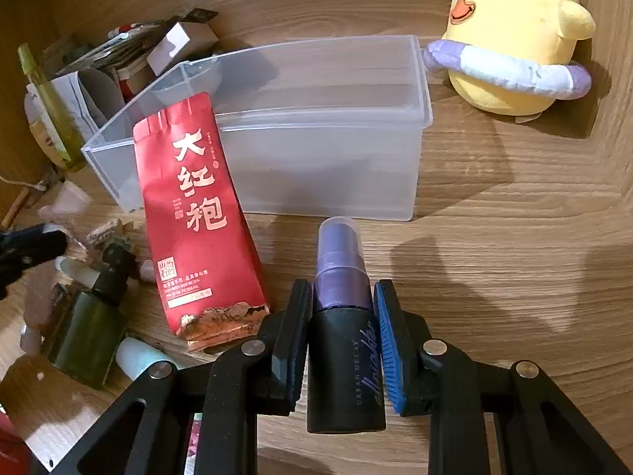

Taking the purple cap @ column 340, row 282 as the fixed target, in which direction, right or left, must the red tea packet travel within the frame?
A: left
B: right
B: right

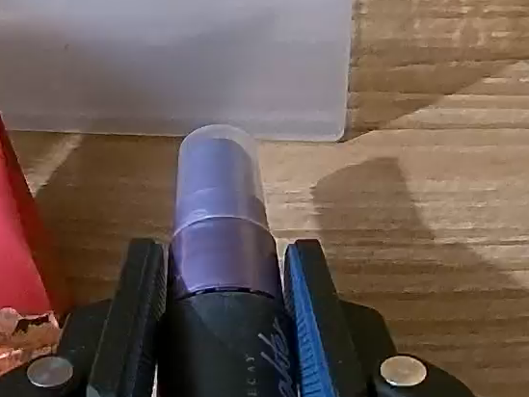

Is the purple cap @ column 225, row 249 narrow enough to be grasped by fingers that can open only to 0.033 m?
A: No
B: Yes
B: Yes

